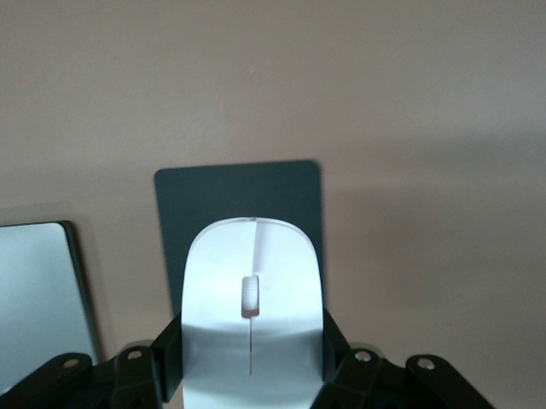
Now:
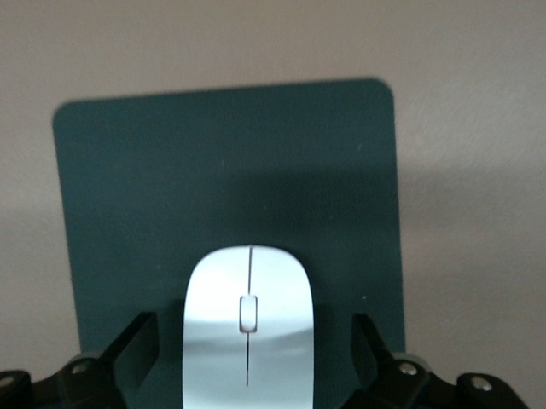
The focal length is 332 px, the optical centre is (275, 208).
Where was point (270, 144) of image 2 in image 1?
[253, 189]
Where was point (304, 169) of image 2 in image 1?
[270, 203]
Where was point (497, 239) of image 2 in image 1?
[374, 243]
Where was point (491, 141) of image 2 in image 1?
[372, 191]
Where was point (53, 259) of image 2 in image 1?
[149, 240]
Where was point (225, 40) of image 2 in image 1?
[231, 136]
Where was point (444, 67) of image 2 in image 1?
[347, 151]
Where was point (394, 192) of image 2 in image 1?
[317, 216]
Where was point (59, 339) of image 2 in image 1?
[152, 278]
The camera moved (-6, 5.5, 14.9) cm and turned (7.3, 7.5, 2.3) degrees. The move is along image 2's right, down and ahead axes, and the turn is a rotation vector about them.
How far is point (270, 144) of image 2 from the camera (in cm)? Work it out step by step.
Same point in image 1: (253, 189)
Lens distortion: small
With the camera's turn undone = (253, 189) rotated by (-7.3, -7.5, -2.3) degrees = (209, 233)
Disparity in y = 233 − 144 = 89 px
Pixels from centre = 233 − 208 = 25 px
Depth = (focal length × move down − pixels from centre × move ahead) ÷ disparity = (332 × 5.5 − 25 × 14.9) ÷ 89 = (1826 − 372.5) ÷ 89 = 1453.5 ÷ 89 = 16.3 cm
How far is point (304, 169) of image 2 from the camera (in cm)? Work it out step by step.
Same point in image 1: (270, 203)
Lens distortion: small
With the camera's turn undone = (270, 203) rotated by (-7.3, -7.5, -2.3) degrees = (227, 247)
Disparity in y = 247 − 169 = 78 px
Pixels from centre = 247 − 208 = 39 px
Depth = (focal length × move down − pixels from centre × move ahead) ÷ disparity = (332 × 5.5 − 39 × 14.9) ÷ 78 = (1826 − 581.1) ÷ 78 = 1244.9 ÷ 78 = 16.0 cm
